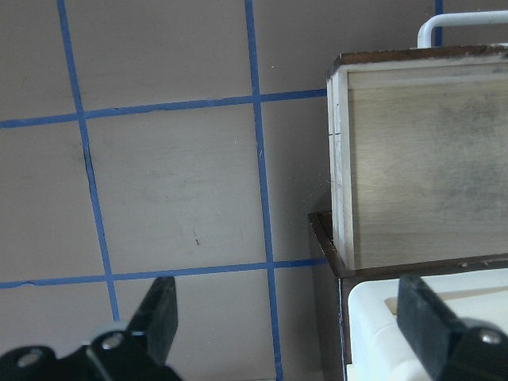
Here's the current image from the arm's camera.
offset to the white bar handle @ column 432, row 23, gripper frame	Right: 14.1 centimetres; up: 15.0 centimetres; forward: 21.5 centimetres
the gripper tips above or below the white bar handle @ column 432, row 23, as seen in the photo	Below
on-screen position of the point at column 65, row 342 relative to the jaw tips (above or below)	Below
